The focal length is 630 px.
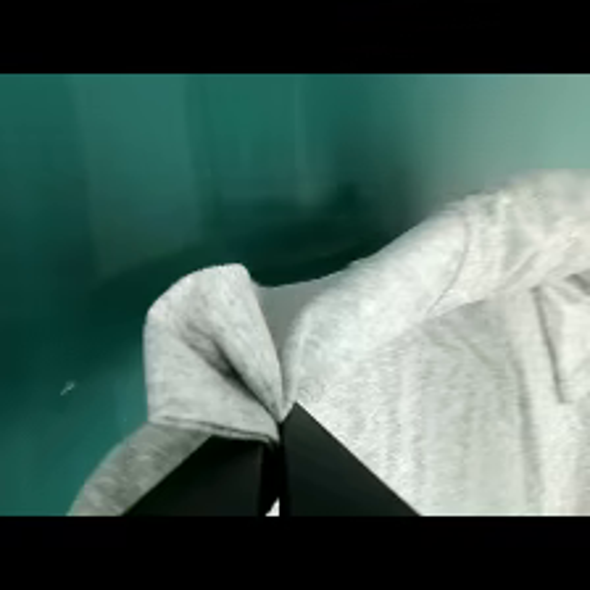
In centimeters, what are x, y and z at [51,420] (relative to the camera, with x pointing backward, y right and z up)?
(-26.8, -9.5, -4.9)

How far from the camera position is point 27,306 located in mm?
262

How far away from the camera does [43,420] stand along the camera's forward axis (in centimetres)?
26.6

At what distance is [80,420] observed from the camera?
10.84 inches

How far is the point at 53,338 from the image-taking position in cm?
26.8

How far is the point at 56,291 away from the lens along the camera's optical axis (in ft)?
0.881

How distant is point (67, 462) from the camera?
272 millimetres

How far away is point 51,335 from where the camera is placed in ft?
0.879

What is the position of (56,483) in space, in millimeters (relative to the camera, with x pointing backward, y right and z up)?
(-270, -93, -76)

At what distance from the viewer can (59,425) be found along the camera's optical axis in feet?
0.886

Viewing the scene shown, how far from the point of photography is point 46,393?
0.267m

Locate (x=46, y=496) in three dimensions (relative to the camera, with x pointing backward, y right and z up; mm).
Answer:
(-267, -96, -81)
